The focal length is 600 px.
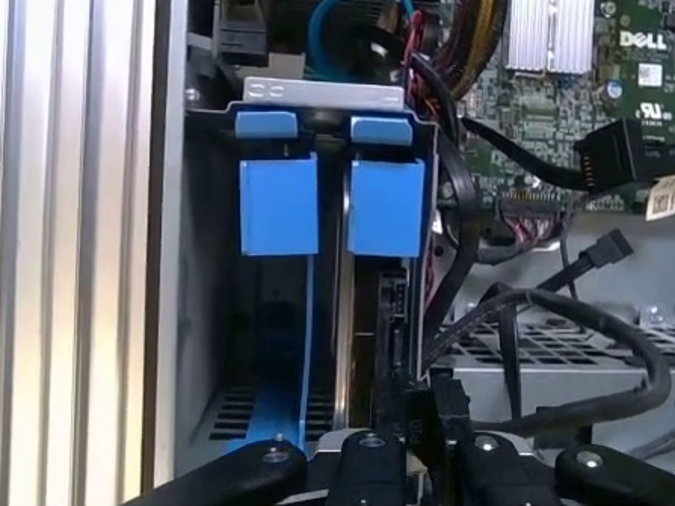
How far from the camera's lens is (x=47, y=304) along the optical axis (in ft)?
1.035

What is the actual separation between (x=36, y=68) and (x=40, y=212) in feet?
0.239

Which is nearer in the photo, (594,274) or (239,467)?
(239,467)

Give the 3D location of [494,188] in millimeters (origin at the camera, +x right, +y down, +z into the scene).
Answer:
(81, -33, 303)

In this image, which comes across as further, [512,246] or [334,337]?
[512,246]

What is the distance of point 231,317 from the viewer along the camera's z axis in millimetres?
290

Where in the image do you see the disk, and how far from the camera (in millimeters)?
(385, 204), 165 millimeters

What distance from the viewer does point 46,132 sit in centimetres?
30.8

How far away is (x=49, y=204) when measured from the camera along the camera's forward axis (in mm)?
311

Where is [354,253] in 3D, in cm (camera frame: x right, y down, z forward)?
(0.5, 0.0, 16.7)

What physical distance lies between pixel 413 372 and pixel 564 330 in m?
0.157

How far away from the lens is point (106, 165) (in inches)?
12.25

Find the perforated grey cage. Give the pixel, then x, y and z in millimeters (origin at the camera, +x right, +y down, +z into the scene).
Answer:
(594, 342), at (121, 42, 277)

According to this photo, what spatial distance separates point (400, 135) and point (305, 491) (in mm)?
93

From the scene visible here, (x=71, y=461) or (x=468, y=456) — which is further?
(x=71, y=461)

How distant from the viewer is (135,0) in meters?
0.305

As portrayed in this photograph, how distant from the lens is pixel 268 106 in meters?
0.162

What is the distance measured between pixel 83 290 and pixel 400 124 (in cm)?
22.2

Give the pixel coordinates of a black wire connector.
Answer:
[441,393]

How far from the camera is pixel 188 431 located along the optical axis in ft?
0.657
